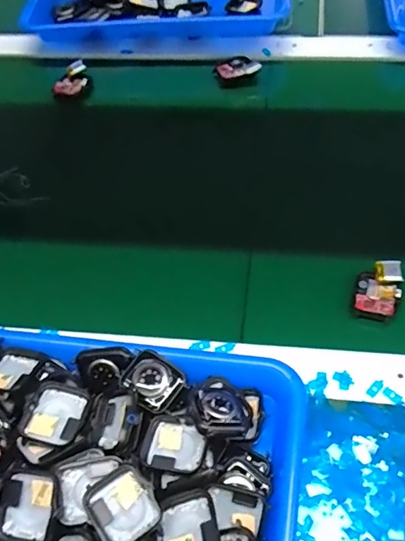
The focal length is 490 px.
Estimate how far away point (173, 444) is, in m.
0.321
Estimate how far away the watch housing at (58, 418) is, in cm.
33.2
